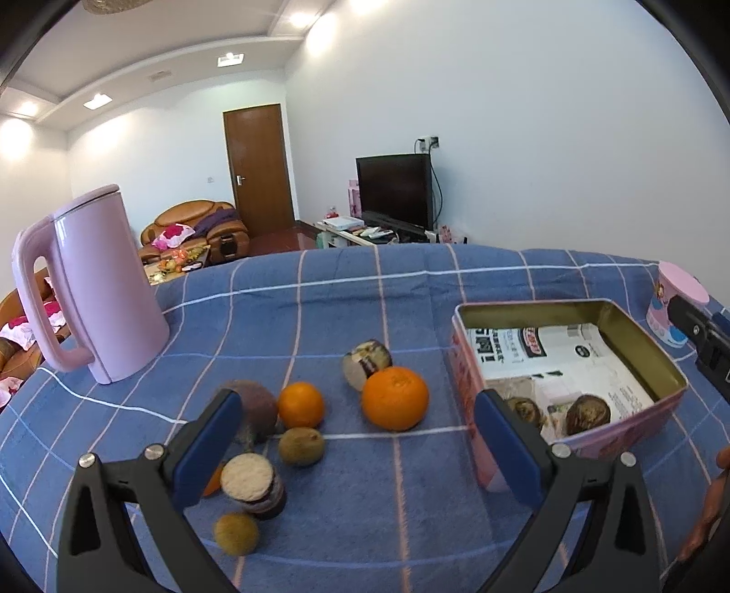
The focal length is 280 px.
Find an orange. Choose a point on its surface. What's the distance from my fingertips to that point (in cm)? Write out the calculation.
Where the fingertips would meet: at (356, 385), depth ≈ 13.1 cm
Orange: at (393, 402), depth ≈ 17.3 cm
Ahead = object depth − fingertip depth = 17.3 − 13.1 = 4.2 cm
Right of the fingertips ≈ 2.4 cm
Down from the fingertips ≈ 2.3 cm
Straight-line distance = √(ahead² + right² + down²) = √(4.2² + 2.4² + 2.3²) = 5.4 cm
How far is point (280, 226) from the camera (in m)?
4.10
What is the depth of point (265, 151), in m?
3.51
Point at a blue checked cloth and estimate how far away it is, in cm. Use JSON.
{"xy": [391, 513], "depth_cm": 12.8}
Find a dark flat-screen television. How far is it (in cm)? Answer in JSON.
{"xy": [393, 182], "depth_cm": 160.7}
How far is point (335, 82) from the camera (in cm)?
199.6
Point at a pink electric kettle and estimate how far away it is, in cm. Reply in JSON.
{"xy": [117, 324], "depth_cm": 23.0}
